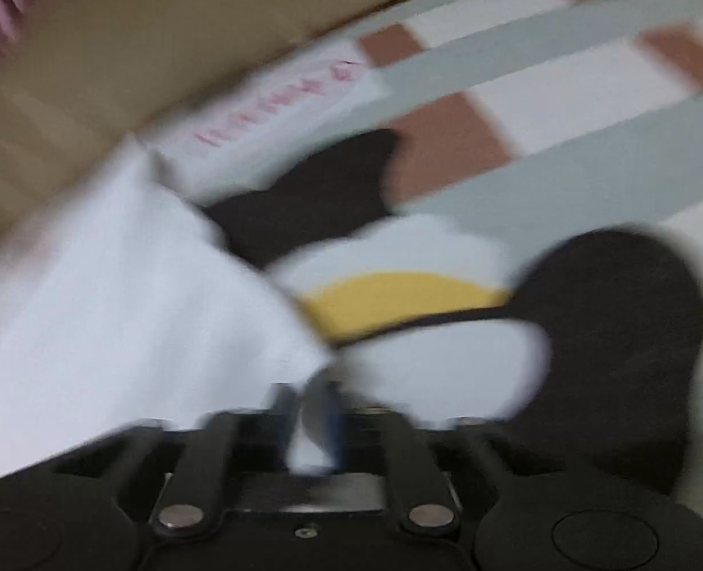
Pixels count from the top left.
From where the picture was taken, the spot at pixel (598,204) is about 0.18 meters away.
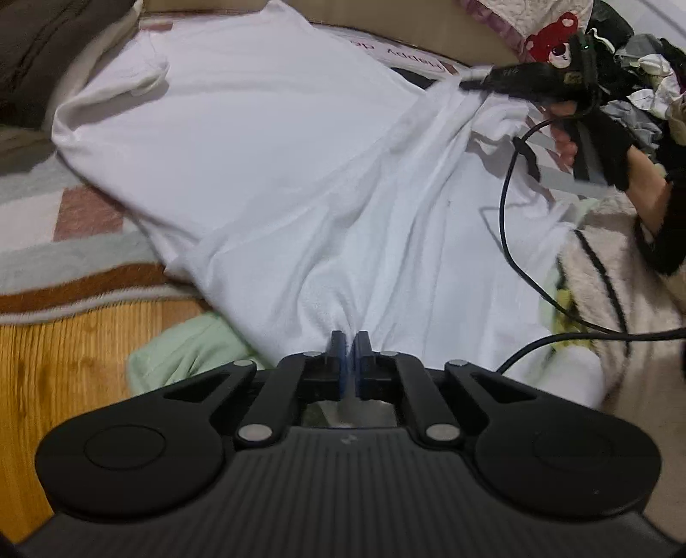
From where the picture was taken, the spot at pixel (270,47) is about 0.39 meters away.
